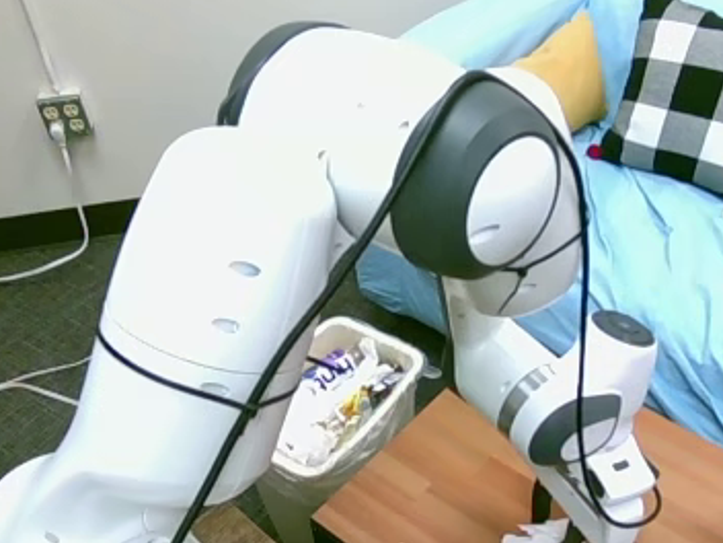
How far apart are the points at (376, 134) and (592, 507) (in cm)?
58.4
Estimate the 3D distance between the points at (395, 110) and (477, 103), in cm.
4.2
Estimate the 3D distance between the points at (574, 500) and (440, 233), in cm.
57.8
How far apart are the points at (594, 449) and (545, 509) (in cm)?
22.8
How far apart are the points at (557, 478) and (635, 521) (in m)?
0.11
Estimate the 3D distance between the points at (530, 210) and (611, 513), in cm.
51.0
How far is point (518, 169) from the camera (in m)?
0.39
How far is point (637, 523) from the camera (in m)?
0.87
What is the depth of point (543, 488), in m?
0.98
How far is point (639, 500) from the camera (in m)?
0.86
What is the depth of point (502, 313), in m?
0.62
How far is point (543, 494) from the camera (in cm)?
98.5
